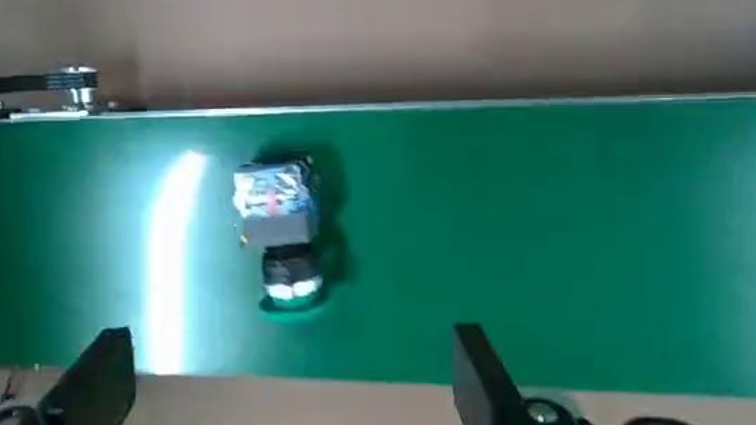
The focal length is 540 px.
> With 10 centimetres more along my pointing direction, would I still be short of the green cap located at <294, 304>? True or false?
True.
> For the next grasp on the dark green conveyor belt located at <549, 236>, shift left or shift right?
Right.
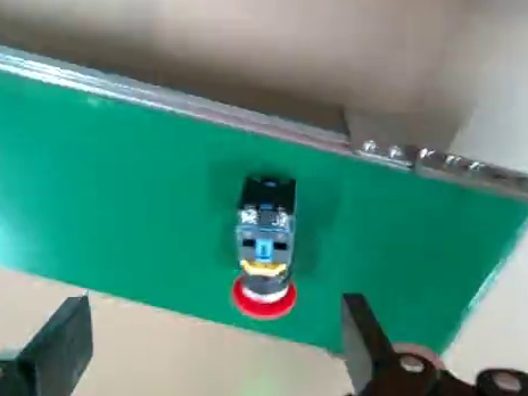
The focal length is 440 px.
> With 30 centimetres more along my pointing direction, would I still be short of the conveyor located at <107, 199>? True or false?
False.
> For the next grasp on the conveyor located at <107, 199>, shift left or shift right?
Left.
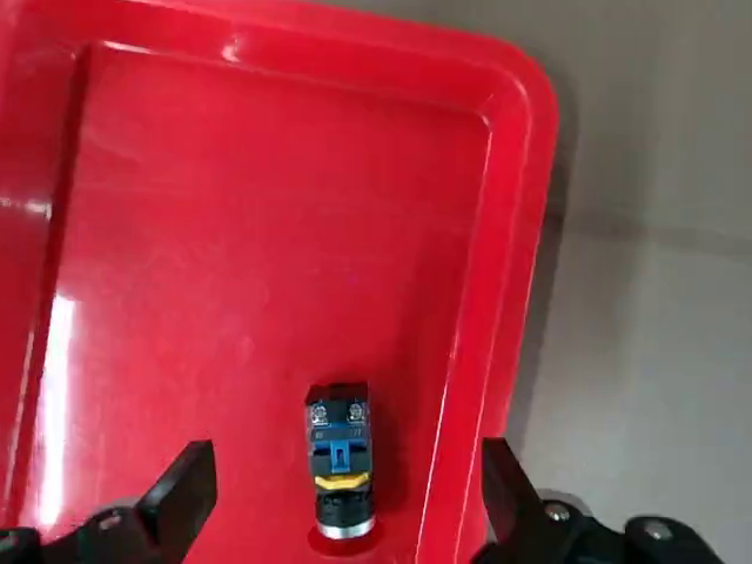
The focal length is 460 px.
> With 4 centimetres more along my pointing direction, would I still be short of the red tray located at <517, 235>? True or false?
True.
> For the next grasp on the red tray located at <517, 235>, shift left or shift right?
Right.
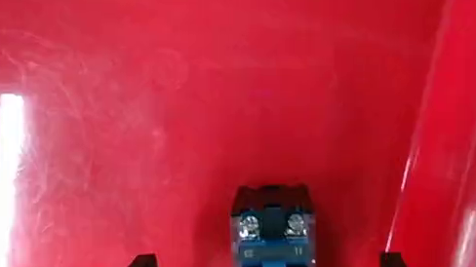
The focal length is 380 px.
> For the next grasp on the glossy red plastic tray located at <127, 35>, shift left or shift right?
Left.
